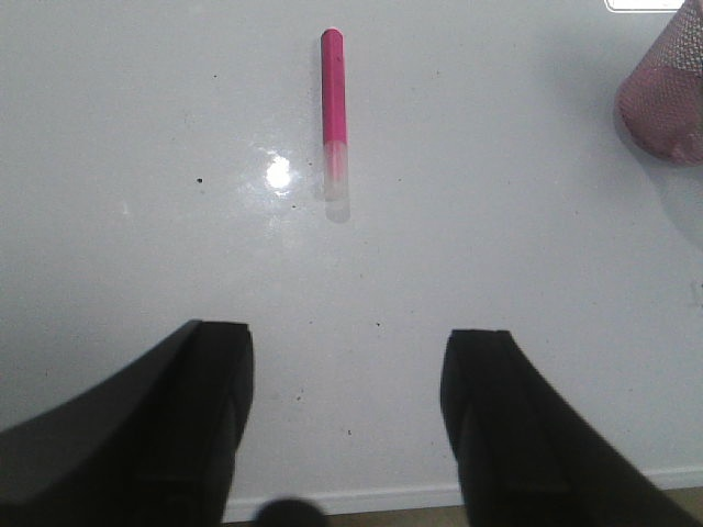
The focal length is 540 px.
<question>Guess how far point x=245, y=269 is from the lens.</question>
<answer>315 mm</answer>
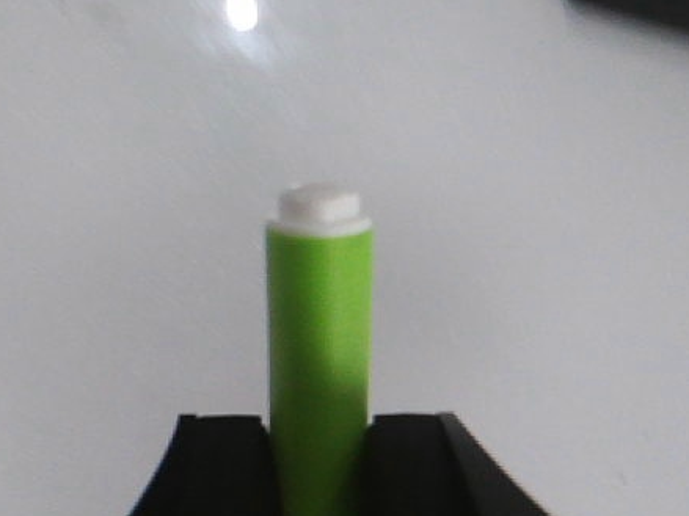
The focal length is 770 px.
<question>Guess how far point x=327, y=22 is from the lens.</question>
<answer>279 mm</answer>
